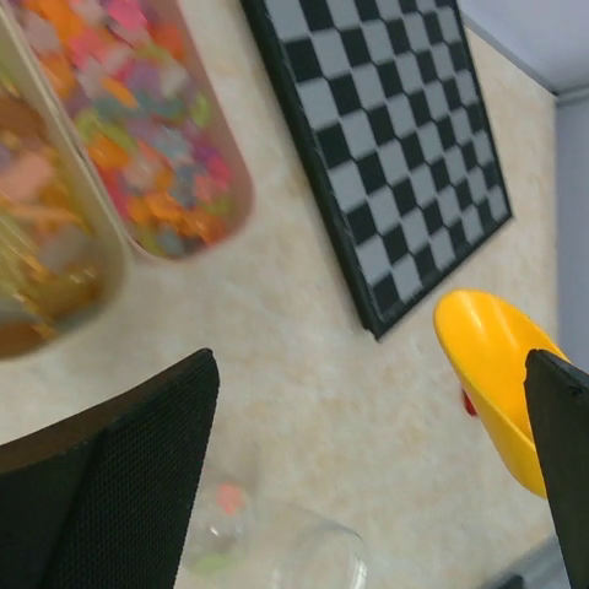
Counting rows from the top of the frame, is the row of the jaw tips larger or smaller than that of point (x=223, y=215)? larger
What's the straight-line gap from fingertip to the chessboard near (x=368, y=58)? 41.7 cm
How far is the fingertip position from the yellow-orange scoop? 9.9 cm
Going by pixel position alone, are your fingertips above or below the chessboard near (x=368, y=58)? below
